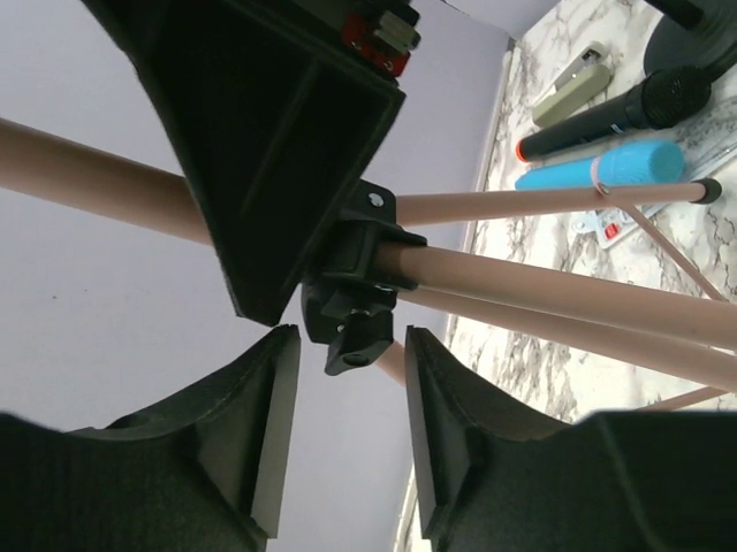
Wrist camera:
what's the real distance the spot at column 392, row 78 to the spot at column 362, row 429
Around 0.583 metres
distance from camera to the spot at column 392, row 78?
Around 0.115 metres
closest to cam between the spot at column 189, row 29 and the spot at column 122, row 309?
The spot at column 189, row 29
Depth-wise, which is further back, the spot at column 362, row 429 or the spot at column 389, row 62?
The spot at column 362, row 429
From the camera's point of view, is the spot at column 624, row 183 more than 0.16 metres away? Write 1 for yes and 0 for no.
1
Find the distance between the spot at column 711, row 94 and the camera.
Around 0.372 metres
